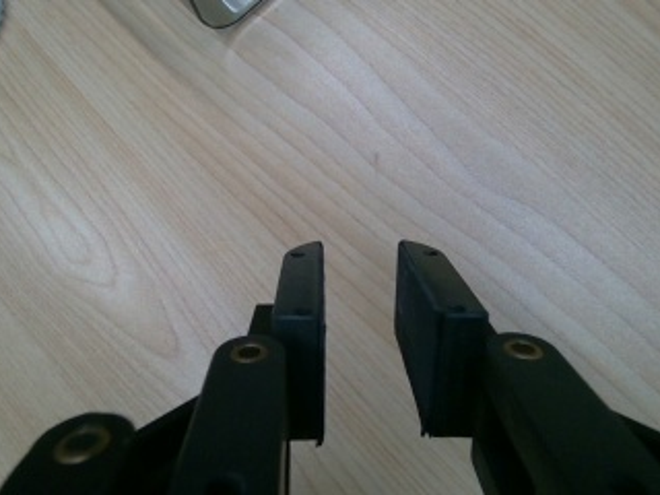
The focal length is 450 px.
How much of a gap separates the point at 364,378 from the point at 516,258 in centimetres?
6.9

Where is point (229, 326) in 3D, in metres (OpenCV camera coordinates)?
(-0.036, 0.029, 0.162)

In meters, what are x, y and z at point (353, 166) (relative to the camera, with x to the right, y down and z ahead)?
(0.009, -0.031, 0.170)

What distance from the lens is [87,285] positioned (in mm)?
167

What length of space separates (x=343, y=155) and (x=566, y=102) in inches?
3.44

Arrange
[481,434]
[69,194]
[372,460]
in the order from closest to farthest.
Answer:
[481,434] → [372,460] → [69,194]

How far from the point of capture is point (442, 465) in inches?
5.94

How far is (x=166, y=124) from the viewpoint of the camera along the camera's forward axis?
0.579 ft

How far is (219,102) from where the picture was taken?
0.18 metres

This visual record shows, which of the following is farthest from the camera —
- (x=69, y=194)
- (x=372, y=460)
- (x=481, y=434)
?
(x=69, y=194)

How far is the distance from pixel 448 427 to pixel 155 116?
158mm

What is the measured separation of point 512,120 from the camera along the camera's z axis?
171mm

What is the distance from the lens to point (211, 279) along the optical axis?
16.5 centimetres

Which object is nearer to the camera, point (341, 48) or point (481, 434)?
point (481, 434)

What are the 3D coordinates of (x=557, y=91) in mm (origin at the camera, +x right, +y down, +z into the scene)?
(87, -60, 172)

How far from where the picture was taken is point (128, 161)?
0.573ft

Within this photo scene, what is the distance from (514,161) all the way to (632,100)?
0.05 m

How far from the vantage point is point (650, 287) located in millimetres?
158

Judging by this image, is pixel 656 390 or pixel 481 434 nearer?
pixel 481 434

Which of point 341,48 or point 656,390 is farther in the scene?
point 341,48

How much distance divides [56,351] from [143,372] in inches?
1.35

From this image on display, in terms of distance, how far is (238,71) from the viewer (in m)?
0.18

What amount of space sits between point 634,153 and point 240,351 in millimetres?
167
